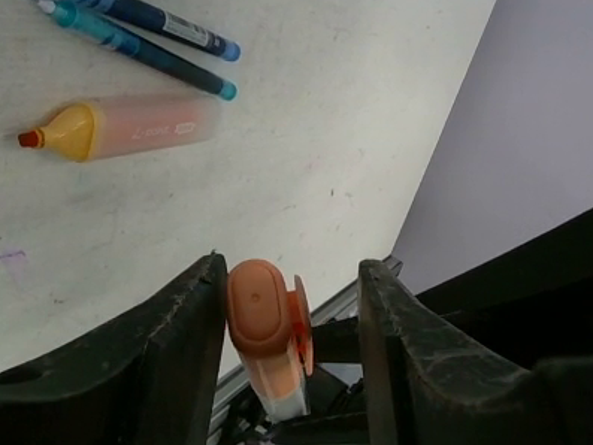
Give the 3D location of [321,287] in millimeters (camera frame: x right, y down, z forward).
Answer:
(26, 66, 601)

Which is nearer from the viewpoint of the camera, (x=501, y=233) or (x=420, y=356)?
(x=420, y=356)

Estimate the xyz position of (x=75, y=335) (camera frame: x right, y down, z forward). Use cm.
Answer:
(-10.9, 5.6, 29.4)

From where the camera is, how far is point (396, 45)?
462 mm

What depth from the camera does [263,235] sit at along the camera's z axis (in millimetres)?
424

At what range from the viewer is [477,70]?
714mm

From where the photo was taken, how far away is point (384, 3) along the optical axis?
406mm

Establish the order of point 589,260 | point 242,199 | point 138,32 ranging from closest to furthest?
point 589,260, point 138,32, point 242,199

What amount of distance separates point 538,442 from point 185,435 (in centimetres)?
7.9

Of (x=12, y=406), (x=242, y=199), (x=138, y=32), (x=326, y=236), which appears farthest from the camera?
(x=326, y=236)

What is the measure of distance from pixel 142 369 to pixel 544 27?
0.706 meters

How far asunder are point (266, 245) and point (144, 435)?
0.357 m

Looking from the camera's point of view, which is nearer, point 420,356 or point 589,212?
point 420,356

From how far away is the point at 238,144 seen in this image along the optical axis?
1.099 ft

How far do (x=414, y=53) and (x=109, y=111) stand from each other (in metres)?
0.345

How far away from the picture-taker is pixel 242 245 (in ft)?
1.324

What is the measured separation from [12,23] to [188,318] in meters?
0.133

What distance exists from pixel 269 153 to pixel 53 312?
0.532 feet

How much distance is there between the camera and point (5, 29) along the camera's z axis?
0.184 metres

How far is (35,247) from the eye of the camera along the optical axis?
24.2 cm

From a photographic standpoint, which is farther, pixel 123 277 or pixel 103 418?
pixel 123 277

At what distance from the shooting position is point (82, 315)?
29.2 centimetres

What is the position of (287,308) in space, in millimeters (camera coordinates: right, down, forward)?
(-2, 20, 135)
